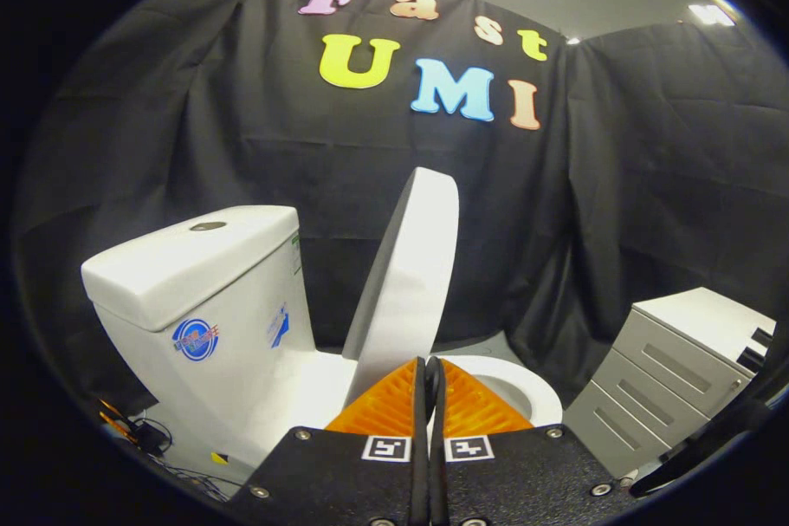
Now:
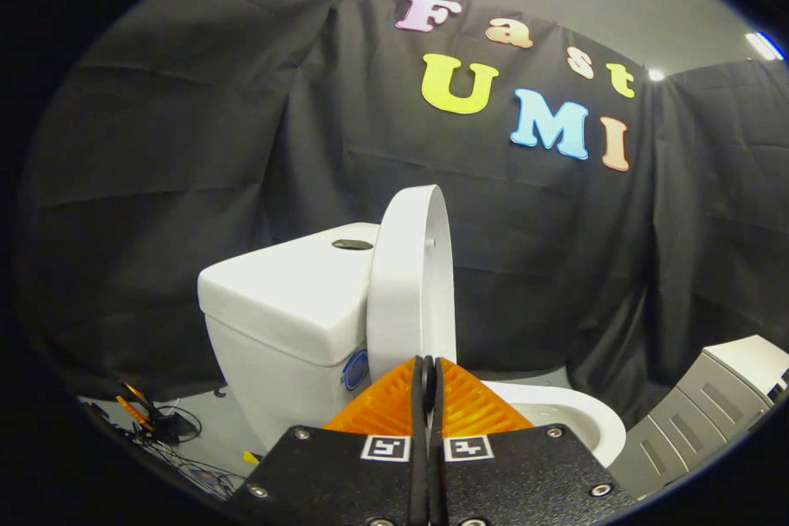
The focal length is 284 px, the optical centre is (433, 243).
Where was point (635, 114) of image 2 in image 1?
[547, 76]
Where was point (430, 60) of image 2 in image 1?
[329, 40]
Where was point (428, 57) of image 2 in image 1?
[327, 38]
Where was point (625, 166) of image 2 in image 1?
[536, 125]
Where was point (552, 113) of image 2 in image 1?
[455, 79]
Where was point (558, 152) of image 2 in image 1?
[461, 116]
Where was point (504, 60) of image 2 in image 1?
[407, 33]
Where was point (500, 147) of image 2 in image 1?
[401, 117]
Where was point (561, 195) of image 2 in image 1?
[467, 159]
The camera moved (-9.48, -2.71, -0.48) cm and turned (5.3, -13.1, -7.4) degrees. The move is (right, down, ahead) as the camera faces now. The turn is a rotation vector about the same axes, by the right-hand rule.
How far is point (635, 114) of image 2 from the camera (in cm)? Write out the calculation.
Same point in image 1: (547, 76)
Lens distortion: too large to triangulate
Estimated depth ≈ 110.6 cm
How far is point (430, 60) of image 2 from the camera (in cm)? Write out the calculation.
Same point in image 1: (329, 40)
Lens distortion: too large to triangulate
Estimated depth ≈ 96.7 cm
